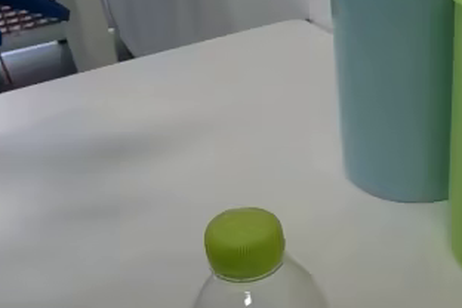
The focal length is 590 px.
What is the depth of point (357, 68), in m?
0.519
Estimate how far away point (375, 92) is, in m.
0.517
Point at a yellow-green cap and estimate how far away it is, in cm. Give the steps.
Pixel: (233, 243)
Opposite edges: (205, 244), (283, 244)
Size in the image = 283 - 205 = 78 px
Real size ~ 3.0 cm
Distance from the camera = focal length * real size / size in the image = 590 * 3.0 / 78 = 22.7 cm
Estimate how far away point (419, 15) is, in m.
0.462
